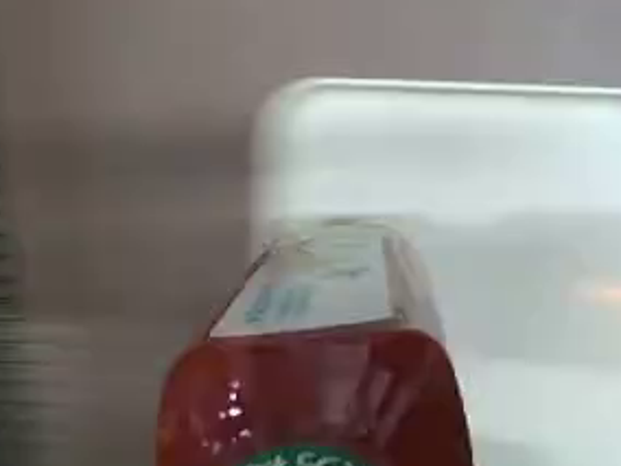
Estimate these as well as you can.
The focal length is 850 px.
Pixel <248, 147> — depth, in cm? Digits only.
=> 44.0
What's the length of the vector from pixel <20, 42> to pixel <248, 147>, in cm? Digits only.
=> 13.7
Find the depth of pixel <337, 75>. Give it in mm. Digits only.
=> 423
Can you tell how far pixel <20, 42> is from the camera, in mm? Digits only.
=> 463
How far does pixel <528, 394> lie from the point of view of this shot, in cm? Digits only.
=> 42.2
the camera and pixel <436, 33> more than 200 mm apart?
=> Yes
